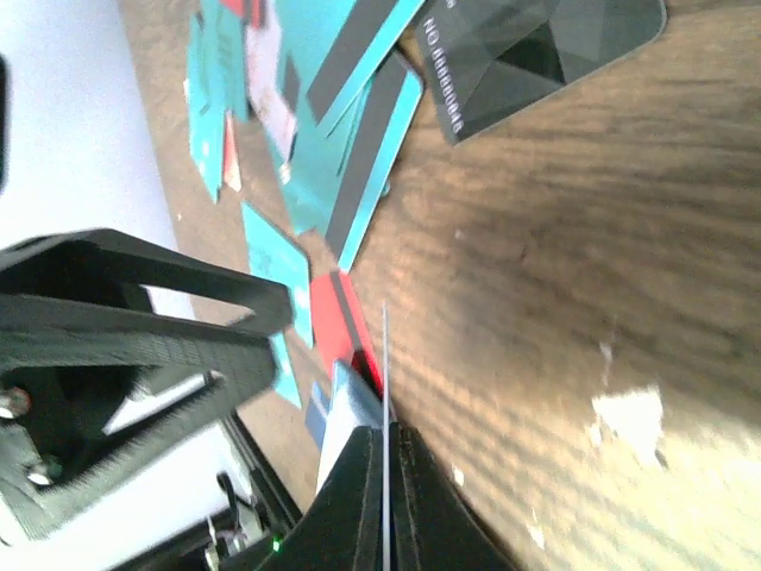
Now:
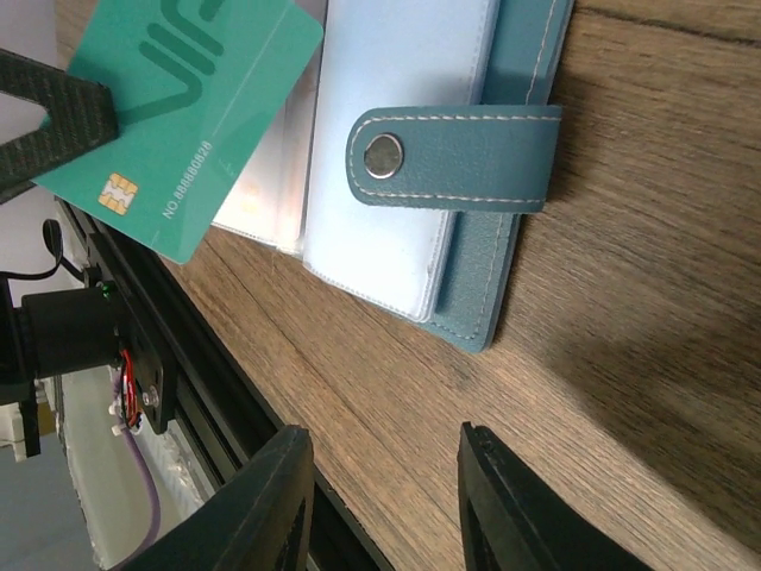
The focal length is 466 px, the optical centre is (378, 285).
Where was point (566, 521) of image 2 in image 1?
on the gripper
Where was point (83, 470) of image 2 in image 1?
out of view
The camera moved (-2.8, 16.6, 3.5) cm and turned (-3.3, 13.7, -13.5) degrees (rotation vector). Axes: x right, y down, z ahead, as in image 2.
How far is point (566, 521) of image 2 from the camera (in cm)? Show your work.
Match in image 1: it moves with the camera, so can't triangulate
Depth by eye ≈ 5.8 cm
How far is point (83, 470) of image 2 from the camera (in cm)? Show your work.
Match in image 1: out of view, so can't triangulate
Depth by eye ≈ 64.7 cm
